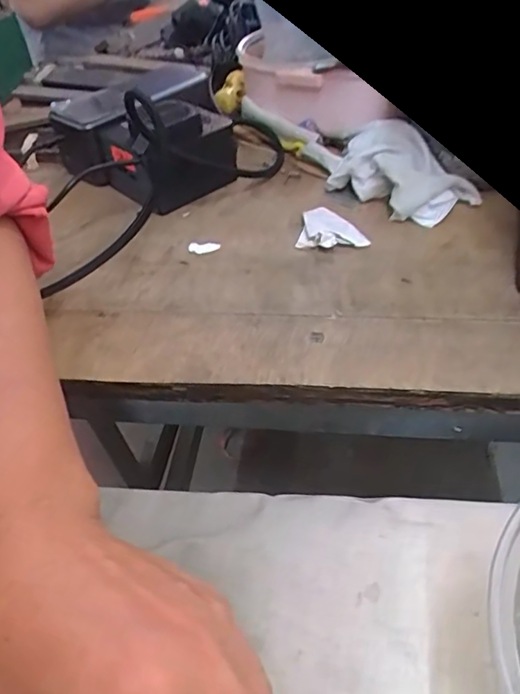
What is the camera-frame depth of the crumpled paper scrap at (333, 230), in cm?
36.2
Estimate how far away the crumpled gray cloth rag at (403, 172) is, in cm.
37.8
